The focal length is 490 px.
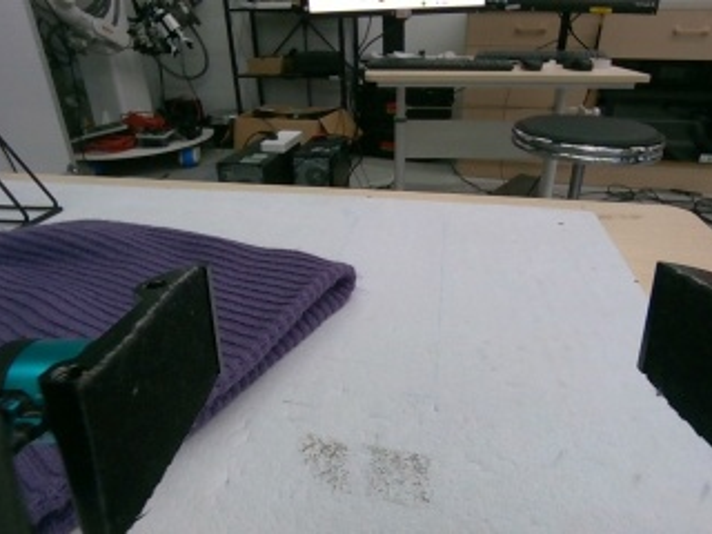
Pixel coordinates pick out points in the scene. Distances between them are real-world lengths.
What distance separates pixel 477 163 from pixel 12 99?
219.2cm

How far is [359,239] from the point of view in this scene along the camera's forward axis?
367 mm

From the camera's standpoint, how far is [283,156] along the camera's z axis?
1.75 metres

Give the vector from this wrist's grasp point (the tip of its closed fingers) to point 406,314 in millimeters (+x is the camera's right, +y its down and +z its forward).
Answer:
(15, 21, 164)

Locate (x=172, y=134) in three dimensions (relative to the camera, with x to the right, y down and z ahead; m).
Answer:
(-1.065, -0.771, 2.855)

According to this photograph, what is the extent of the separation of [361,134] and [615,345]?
112.43 inches

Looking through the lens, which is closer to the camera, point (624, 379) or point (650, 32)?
point (624, 379)

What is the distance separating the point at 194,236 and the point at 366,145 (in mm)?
2787

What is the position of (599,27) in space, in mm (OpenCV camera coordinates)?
(1096, -1078, 2111)

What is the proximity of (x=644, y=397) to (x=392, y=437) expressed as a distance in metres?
0.12

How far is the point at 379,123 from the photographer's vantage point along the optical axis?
114.29 inches

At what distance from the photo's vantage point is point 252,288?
10.56 inches

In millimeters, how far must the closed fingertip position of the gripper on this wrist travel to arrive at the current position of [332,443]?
108

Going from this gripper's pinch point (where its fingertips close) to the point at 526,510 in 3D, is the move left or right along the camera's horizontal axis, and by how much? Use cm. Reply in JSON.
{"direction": "right", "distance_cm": 4.5}

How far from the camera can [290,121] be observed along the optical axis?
262.4 cm

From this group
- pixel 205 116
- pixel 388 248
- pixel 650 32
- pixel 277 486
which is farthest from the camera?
pixel 205 116

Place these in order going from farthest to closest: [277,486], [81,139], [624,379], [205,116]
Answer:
[205,116], [81,139], [624,379], [277,486]

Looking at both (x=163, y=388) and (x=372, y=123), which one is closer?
(x=163, y=388)

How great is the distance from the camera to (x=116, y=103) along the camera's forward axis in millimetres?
2882

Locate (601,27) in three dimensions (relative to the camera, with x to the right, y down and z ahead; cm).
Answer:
(109.9, -107.1, 209.6)

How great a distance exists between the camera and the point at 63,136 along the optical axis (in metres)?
2.38

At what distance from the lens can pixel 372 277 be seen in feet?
1.04

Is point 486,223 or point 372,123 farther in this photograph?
point 372,123

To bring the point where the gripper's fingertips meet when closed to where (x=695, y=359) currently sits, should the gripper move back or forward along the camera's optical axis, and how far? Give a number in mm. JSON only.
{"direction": "back", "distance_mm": 29}

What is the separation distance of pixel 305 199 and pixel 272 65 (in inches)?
112.09

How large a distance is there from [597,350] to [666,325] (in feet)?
0.55

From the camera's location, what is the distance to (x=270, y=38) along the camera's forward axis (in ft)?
10.72
